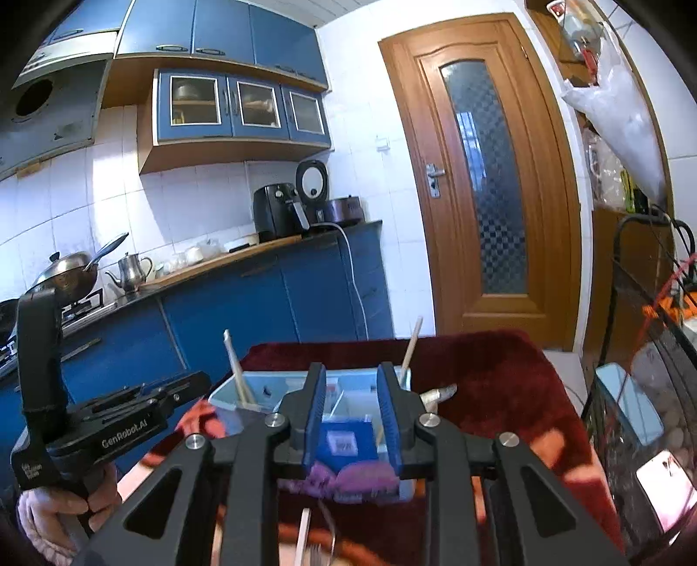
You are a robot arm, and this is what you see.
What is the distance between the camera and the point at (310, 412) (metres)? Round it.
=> I'd estimate 0.09 metres.
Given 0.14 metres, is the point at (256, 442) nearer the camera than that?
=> Yes
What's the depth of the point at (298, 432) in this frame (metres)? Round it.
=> About 0.08 metres from the camera.
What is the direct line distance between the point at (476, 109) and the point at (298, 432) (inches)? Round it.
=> approx 59 inches
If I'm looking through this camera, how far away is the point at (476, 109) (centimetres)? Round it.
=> Depth: 96 centimetres.
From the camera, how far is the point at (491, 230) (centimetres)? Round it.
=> About 118 centimetres.
